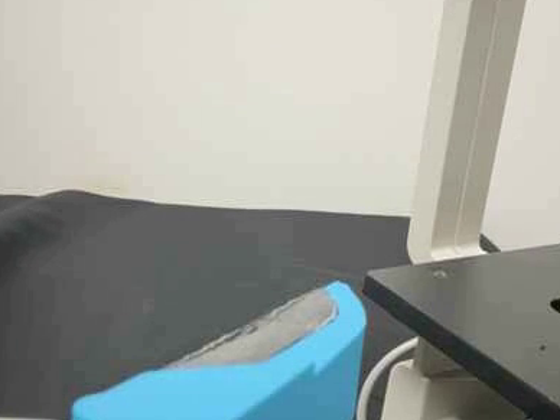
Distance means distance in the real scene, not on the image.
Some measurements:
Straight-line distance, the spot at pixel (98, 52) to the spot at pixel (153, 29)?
8.9 centimetres

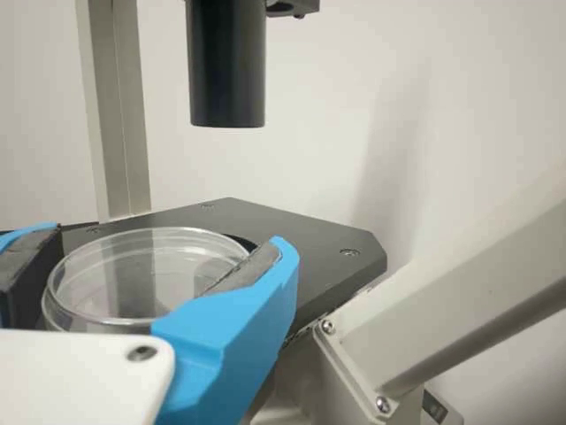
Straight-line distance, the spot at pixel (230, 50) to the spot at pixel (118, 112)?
14.0 centimetres

